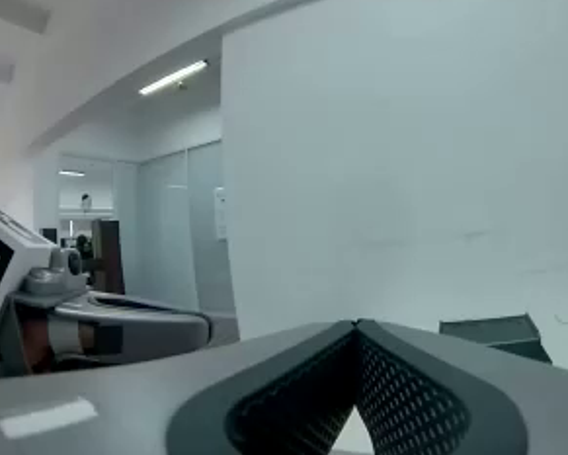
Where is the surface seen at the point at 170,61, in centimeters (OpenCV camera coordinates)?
(-66.9, -88.7, 150.0)

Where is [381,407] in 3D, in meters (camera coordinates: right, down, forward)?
(0.029, 0.061, 0.089)

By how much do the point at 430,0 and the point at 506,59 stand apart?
366mm

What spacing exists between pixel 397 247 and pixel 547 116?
26.30 inches

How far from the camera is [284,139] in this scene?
44.29 inches

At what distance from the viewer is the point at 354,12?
0.939 meters

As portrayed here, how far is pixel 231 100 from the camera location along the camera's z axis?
125.1 centimetres

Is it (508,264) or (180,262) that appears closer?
(508,264)

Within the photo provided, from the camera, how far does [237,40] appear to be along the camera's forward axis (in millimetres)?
1228

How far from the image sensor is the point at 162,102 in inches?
142.54

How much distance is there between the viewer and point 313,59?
1.040 m

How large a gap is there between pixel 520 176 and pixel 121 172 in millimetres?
4925

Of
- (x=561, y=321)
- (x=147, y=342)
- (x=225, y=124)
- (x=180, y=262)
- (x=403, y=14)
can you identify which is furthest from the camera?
(x=180, y=262)

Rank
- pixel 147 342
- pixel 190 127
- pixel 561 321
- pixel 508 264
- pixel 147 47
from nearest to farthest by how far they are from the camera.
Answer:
pixel 147 342 → pixel 561 321 → pixel 508 264 → pixel 147 47 → pixel 190 127

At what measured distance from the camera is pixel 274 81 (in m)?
1.135

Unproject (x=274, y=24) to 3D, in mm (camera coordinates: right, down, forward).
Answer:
(-82, -873, 1124)

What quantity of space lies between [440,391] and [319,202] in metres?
1.016

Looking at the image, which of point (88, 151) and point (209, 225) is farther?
point (88, 151)

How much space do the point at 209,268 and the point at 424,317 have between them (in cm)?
318.6

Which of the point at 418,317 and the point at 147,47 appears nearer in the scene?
the point at 418,317

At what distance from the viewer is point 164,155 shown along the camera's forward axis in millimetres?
4072

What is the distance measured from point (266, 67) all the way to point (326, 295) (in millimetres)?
955

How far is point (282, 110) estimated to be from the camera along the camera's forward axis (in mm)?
1122
